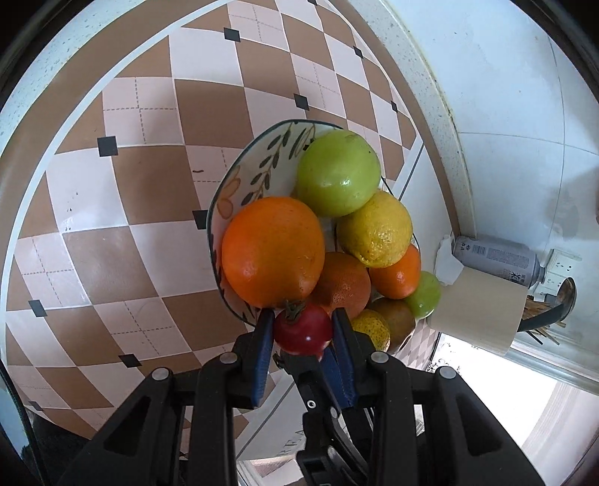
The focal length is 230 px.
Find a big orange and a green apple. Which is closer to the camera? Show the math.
Big orange: at (273, 243), depth ≈ 10.8 cm
Green apple: at (340, 168), depth ≈ 13.2 cm
Depths: 10.8 < 13.2
Answer: big orange
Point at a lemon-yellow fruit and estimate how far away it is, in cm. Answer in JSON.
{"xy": [375, 233], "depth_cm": 16.1}
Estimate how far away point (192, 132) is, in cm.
11.9
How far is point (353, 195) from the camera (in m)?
0.139
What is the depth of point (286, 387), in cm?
22.1
